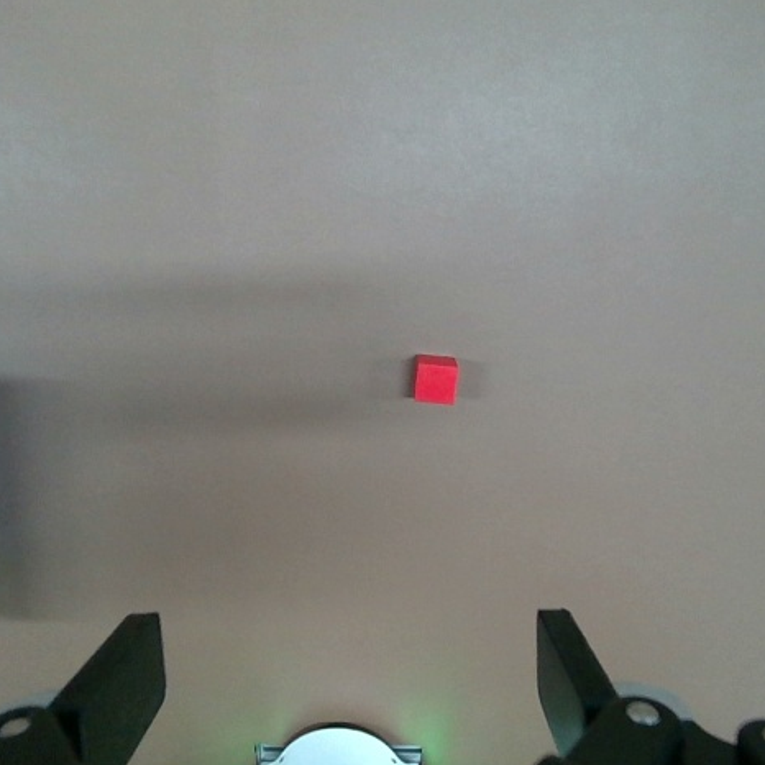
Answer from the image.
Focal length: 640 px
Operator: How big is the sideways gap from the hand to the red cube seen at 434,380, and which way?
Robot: Right: 5.1 cm
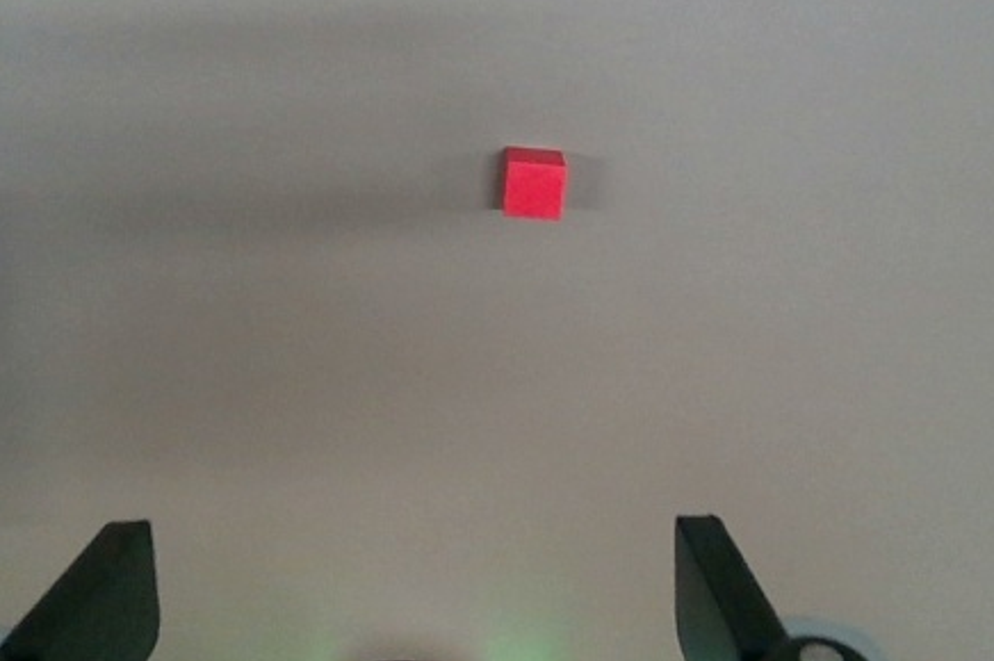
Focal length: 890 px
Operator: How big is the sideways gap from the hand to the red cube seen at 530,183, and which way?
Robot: Right: 4.7 cm
